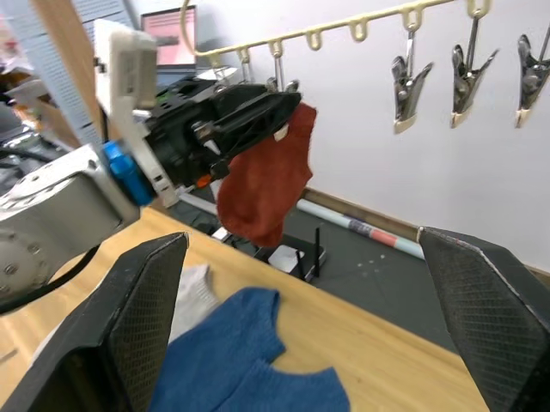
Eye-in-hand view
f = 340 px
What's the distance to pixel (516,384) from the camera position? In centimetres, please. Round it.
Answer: I'd estimate 6 cm.
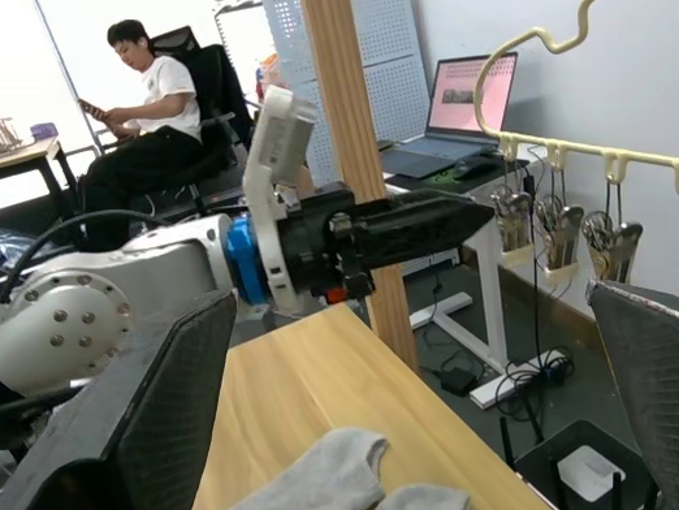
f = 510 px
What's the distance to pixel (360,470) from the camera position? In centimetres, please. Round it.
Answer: I'd estimate 41 cm.
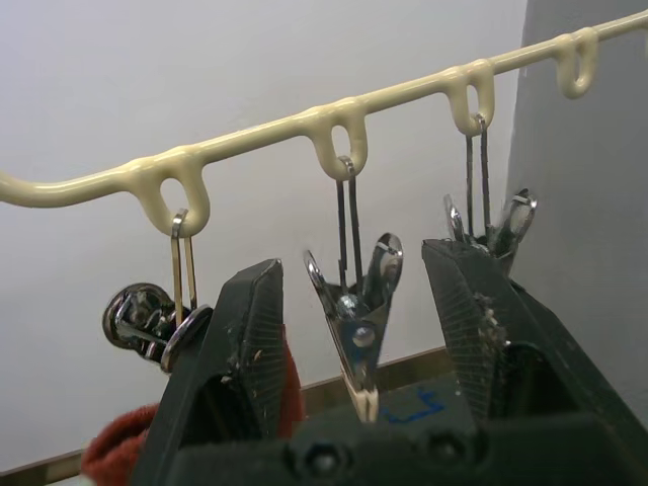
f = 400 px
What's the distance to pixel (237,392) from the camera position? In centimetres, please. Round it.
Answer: I'd estimate 7 cm.
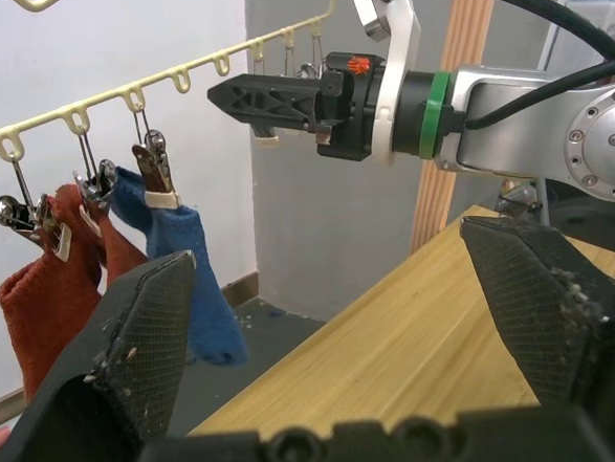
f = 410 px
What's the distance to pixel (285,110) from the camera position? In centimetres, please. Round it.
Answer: I'd estimate 24 cm.
